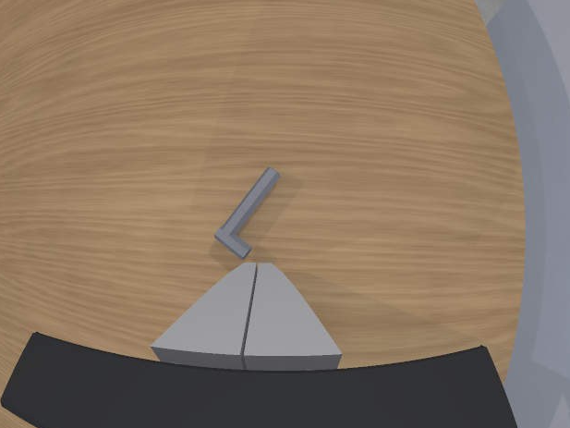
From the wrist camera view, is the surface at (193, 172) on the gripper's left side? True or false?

True.

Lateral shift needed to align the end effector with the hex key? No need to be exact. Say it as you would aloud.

Left: six millimetres.

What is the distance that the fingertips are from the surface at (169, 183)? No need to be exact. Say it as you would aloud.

Sixty-two millimetres.

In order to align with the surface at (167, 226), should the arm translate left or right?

Left.

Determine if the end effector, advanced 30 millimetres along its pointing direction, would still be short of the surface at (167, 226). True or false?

False.

